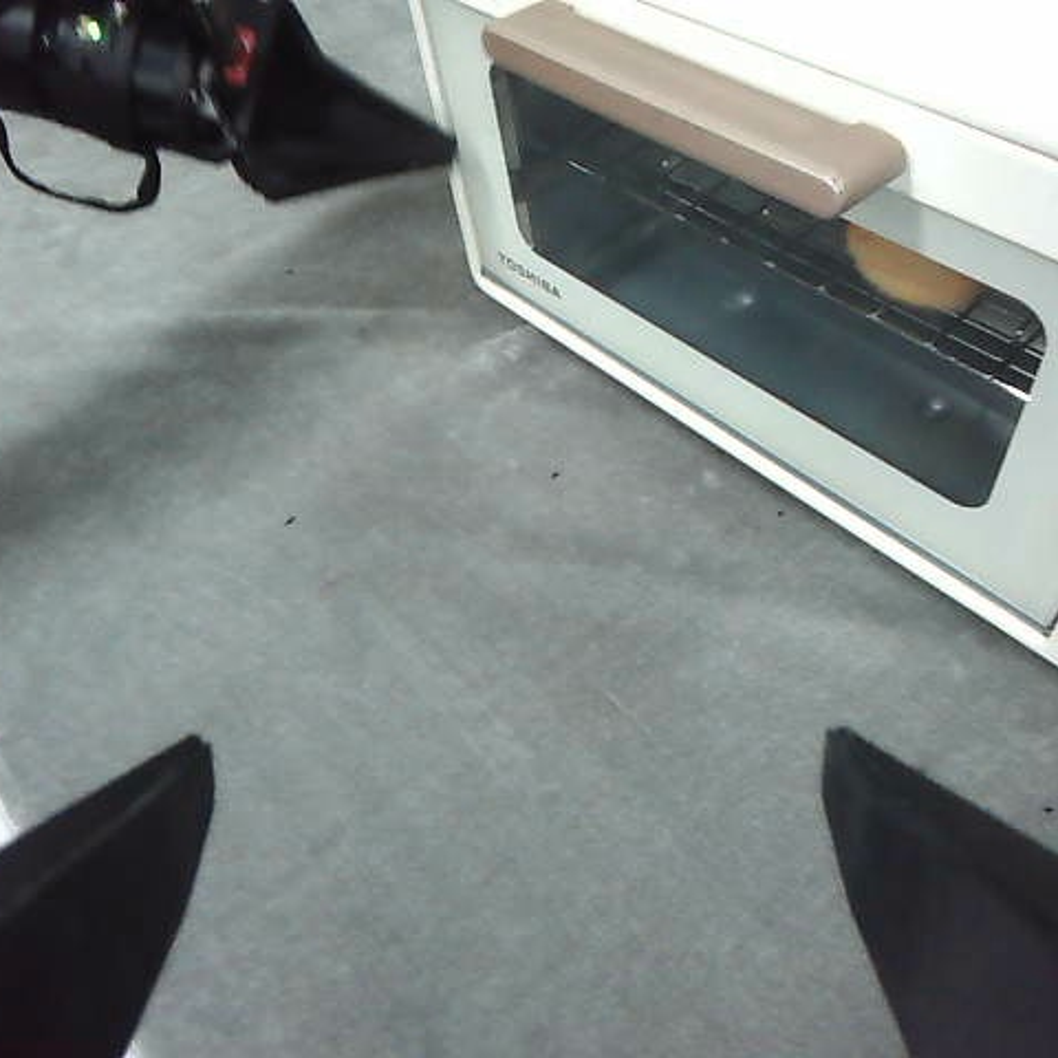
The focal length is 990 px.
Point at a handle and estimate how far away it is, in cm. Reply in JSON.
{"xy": [821, 164], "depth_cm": 24.0}
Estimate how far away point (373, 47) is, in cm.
68.2
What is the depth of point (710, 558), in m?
0.41
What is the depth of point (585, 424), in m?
0.46
